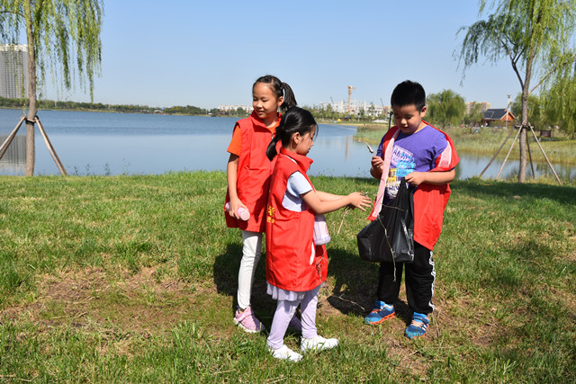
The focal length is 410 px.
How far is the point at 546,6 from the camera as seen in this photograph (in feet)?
38.4

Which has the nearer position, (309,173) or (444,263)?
(444,263)

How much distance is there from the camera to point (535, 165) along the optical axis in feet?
77.0

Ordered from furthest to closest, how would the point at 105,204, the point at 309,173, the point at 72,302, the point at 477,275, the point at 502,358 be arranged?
the point at 309,173 → the point at 105,204 → the point at 477,275 → the point at 72,302 → the point at 502,358

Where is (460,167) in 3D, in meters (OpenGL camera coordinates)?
(8.81, 1.24, -21.05)

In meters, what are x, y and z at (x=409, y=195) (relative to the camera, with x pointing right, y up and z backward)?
(0.86, -0.03, -2.92)

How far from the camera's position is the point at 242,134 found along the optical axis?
2924 mm

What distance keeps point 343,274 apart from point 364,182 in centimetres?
602

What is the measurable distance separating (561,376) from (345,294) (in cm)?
173

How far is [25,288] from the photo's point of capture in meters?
3.46

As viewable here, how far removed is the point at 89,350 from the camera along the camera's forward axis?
8.82ft

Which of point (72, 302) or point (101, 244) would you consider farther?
point (101, 244)

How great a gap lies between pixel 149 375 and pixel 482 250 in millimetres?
3872

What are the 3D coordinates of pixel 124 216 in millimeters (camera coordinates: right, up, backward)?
(-2156, -321, -5434)

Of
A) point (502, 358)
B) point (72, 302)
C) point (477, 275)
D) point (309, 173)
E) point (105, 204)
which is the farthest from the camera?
point (309, 173)

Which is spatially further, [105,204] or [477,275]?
[105,204]

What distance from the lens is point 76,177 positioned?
953cm

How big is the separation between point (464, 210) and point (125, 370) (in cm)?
569

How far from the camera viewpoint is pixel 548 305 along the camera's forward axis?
3.50 metres

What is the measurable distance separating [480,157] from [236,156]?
2741 cm

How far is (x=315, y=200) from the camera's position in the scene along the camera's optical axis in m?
2.46

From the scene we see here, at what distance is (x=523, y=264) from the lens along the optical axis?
4.36 metres

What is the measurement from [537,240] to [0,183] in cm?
919
